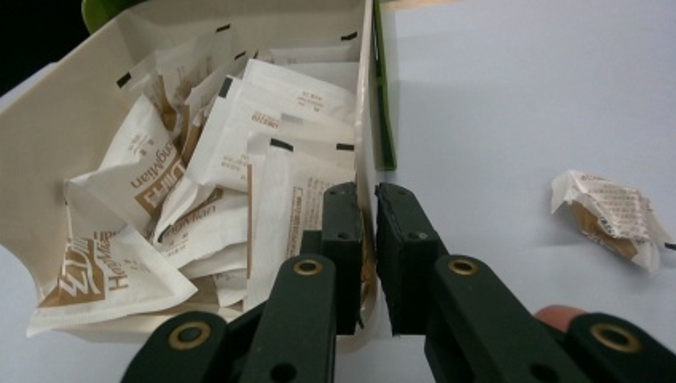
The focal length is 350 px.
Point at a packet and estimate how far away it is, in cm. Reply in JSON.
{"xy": [613, 211], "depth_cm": 15.8}
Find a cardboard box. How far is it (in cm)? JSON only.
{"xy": [59, 123], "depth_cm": 13.3}
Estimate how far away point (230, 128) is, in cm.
14.9
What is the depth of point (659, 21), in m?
0.295
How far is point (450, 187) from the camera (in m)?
0.210
